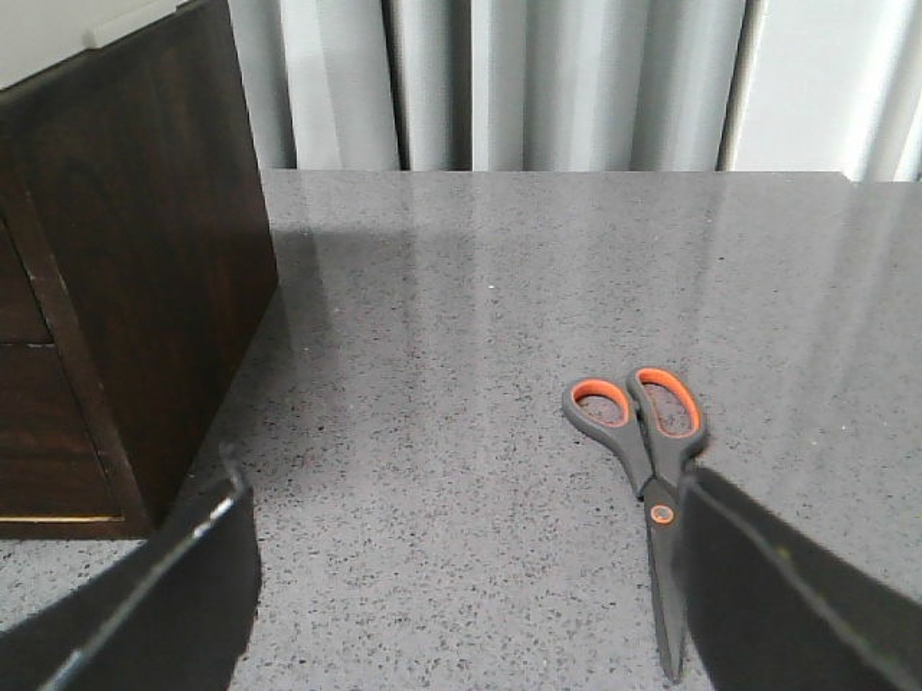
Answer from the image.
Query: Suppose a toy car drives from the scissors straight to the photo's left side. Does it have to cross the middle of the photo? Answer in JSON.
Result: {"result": "yes"}
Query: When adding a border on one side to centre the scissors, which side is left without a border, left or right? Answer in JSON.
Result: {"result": "left"}
